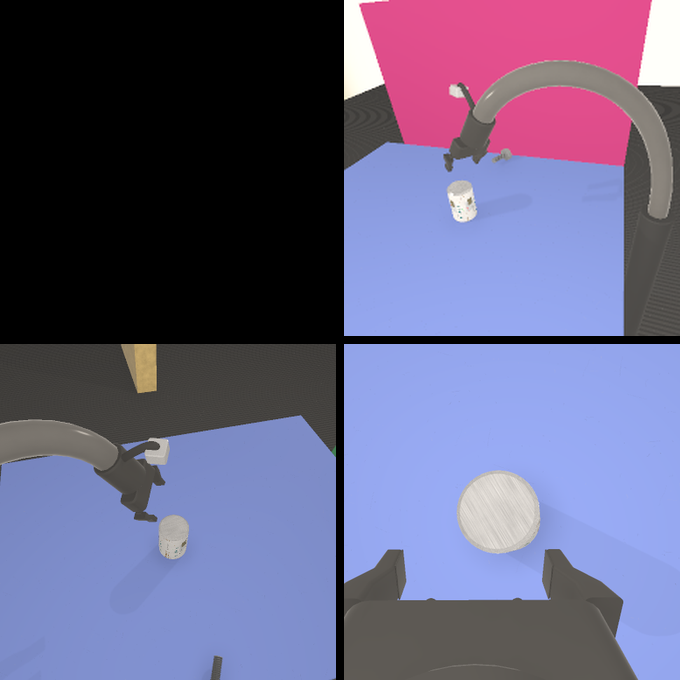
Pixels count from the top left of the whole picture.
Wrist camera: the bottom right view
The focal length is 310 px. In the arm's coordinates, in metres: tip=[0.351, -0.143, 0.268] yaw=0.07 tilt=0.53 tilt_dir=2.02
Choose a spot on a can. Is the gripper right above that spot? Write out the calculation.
Can: pixel (499, 512)
Going straight down, the gripper lands at: (510, 554)
Gap right in the image ≈ 0.002 m
Gap up in the image ≈ 0.040 m
Image right, in the arm's axes = (cos(yaw), sin(yaw)) = (cos(0.07), sin(0.07)) = (0.998, 0.070)
Image up, in the arm's axes = (-sin(yaw), cos(yaw)) = (-0.070, 0.998)
Move = gap right × image right + gap up × image up = 0.002 × (0.998, 0.070) + 0.040 × (-0.070, 0.998) = (-0.001, 0.040) m
Goal = tip + move = (0.351, -0.143) + (-0.001, 0.040) = (0.350, -0.103) m
Length of the move = √((-0.001)² + 0.040²) = 0.040 m
Lined up (within 0.02 m)? 0.040 ≥ 0.02, so no
